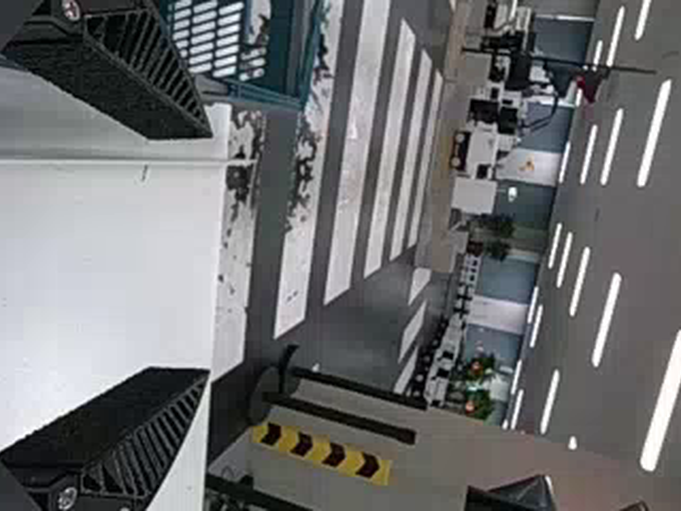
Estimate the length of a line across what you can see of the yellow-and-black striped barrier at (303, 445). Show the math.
Real span ≈ 78.7 cm
Opposite edges: (253, 429), (388, 474)
Apparent span = √((388 - 253)² + (474 - 429)²) = 142 px
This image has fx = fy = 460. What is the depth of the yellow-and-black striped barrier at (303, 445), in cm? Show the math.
Depth = focal length × real span / apparent span = 460 × 78.7 / 142 = 254.9 cm
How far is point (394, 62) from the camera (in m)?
3.802
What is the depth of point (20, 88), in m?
0.334
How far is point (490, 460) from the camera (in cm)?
260.8
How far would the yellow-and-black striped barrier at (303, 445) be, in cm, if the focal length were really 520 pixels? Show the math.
Depth = focal length × real span / apparent span = 520 × 78.7 / 142 = 288.2 cm
